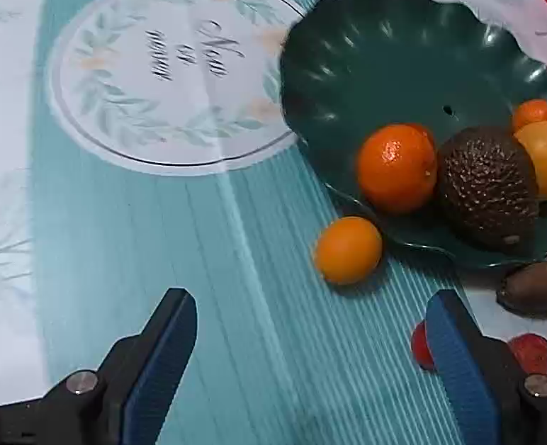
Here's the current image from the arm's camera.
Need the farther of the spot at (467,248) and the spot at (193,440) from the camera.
The spot at (467,248).
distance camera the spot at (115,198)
23.2 cm.
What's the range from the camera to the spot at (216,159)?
25.1 cm.
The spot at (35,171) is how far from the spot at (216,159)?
11.1 cm.
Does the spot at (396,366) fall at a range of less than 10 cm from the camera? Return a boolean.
False
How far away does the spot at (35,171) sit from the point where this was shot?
23.0 cm.
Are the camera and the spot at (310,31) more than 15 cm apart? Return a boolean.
True
